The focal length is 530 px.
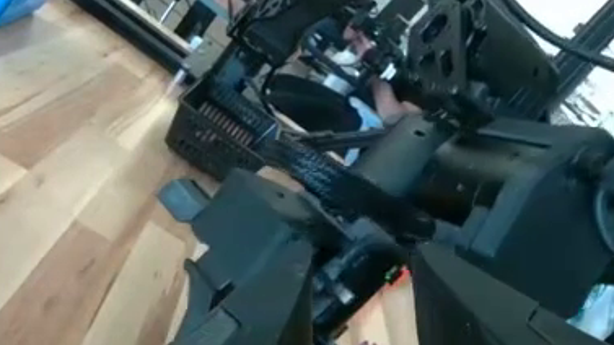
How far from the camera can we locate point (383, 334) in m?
0.532

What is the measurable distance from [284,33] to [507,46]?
0.428m

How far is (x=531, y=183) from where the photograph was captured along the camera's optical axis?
0.196 m

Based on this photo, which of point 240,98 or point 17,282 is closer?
point 17,282

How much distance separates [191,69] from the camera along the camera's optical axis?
0.702 metres

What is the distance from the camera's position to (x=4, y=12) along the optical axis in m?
0.479

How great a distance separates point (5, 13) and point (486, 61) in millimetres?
439

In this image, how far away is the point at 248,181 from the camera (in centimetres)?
22.4

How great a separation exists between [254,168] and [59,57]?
22.8 centimetres

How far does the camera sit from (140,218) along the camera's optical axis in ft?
1.373

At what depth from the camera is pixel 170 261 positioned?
401 millimetres

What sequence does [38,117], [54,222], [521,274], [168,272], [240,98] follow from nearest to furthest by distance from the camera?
[521,274] < [54,222] < [168,272] < [38,117] < [240,98]

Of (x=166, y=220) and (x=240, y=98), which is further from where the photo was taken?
(x=240, y=98)

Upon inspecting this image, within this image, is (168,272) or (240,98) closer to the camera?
(168,272)

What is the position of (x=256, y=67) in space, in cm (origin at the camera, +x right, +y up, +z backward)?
(-6.9, 14.5, -73.1)

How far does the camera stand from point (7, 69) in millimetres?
460

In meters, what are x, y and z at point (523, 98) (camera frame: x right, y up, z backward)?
(0.115, 0.039, -0.276)

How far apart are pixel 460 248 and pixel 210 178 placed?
1.274ft

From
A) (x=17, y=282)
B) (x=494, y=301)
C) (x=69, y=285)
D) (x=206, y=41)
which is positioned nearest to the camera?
(x=494, y=301)

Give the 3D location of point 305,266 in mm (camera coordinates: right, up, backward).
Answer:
(0, -16, -89)

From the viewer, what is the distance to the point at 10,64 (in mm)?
468

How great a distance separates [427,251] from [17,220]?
310 mm

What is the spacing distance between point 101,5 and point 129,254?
45.6cm
